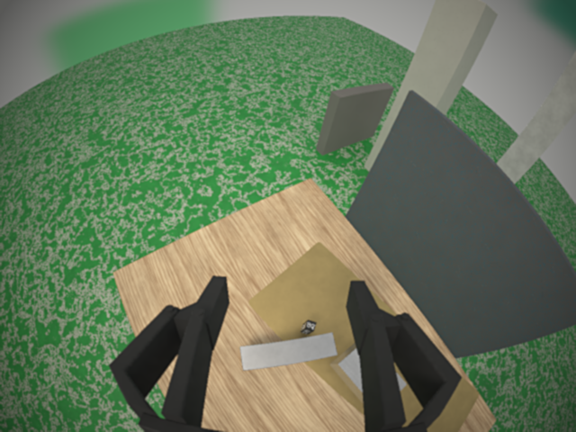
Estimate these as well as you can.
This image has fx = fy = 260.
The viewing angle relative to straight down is 33°.
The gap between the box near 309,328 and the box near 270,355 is 1 cm.
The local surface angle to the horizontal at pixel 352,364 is 0°.
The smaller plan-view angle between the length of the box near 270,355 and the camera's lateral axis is 10°.
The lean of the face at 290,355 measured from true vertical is 90°.
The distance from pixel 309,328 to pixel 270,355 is 9 cm.
